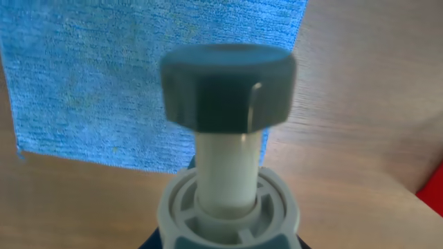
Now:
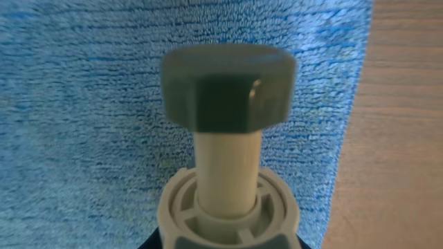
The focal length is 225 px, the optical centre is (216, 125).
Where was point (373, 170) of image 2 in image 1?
[317, 22]
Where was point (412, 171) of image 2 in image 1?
[336, 27]
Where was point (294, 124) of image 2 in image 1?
out of view
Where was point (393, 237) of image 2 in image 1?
[320, 71]
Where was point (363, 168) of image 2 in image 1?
[312, 19]
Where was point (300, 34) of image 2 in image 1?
out of view
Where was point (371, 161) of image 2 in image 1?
[317, 16]
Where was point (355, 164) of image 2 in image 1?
[309, 16]
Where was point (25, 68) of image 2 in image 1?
out of view
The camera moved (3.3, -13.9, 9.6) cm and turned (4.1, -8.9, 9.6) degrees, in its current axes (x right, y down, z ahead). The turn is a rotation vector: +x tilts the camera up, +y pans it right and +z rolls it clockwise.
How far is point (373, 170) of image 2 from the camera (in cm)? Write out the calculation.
Same point in image 1: (317, 22)
Lens distortion: small
With the camera's turn undone = (317, 22) rotated by (-4.1, 8.9, -9.6) degrees = (339, 15)
Parallax in y = 15 - 170 = -155 px
Pixels from centre = 15 - 125 = -110 px
Depth = (focal length * move down - pixels from centre * move ahead) / parallax = (225 * (-13.9) - (-110) * 9.6) / (-155) = (-3127.5 - (-1056)) / (-155) = -2071.5 / (-155) = 13.4 cm
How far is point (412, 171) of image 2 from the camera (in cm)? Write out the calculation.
Same point in image 1: (336, 27)
Lens distortion: small
With the camera's turn undone = (336, 27) rotated by (-4.1, 8.9, -9.6) degrees = (361, 15)
Parallax in y = 15 - 171 = -156 px
Pixels from centre = 15 - 125 = -110 px
Depth = (focal length * move down - pixels from centre * move ahead) / parallax = (225 * (-13.9) - (-110) * 9.6) / (-156) = (-3127.5 - (-1056)) / (-156) = -2071.5 / (-156) = 13.3 cm
